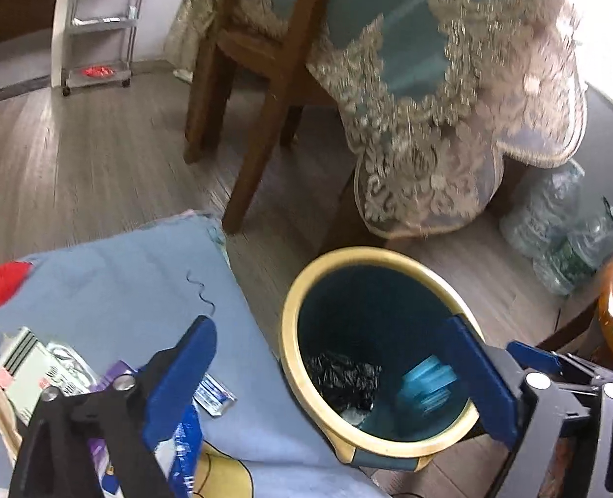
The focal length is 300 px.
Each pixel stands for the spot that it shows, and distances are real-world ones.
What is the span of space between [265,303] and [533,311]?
953 mm

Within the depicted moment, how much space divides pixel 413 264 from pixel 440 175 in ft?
0.434

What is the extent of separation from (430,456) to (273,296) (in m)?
0.456

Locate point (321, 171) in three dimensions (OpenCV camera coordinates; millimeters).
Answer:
(50, -266, 1017)

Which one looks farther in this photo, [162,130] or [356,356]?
[162,130]

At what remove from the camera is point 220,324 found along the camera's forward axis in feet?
0.941

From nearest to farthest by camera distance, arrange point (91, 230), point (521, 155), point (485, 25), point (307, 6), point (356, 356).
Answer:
point (485, 25) → point (521, 155) → point (307, 6) → point (356, 356) → point (91, 230)

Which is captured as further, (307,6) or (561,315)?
(561,315)

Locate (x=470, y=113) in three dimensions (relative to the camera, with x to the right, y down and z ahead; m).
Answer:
(0.167, -0.140, 0.257)

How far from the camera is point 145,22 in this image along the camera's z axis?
1.017 m

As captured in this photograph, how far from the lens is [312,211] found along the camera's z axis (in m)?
0.854

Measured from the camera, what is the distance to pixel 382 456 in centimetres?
21.4

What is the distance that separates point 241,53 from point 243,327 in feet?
1.741

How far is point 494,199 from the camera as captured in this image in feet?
4.198

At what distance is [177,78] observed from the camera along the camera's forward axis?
1251 millimetres

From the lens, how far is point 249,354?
27.7 cm

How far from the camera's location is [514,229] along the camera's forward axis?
1.109 metres

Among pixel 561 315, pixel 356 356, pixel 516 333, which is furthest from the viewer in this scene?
pixel 561 315

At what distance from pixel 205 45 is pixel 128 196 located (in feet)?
1.470

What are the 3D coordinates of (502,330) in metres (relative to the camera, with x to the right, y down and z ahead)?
(0.586, 0.254, 0.756)

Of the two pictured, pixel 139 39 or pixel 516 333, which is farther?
pixel 139 39

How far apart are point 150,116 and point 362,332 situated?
1042mm

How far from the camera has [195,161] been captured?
847mm
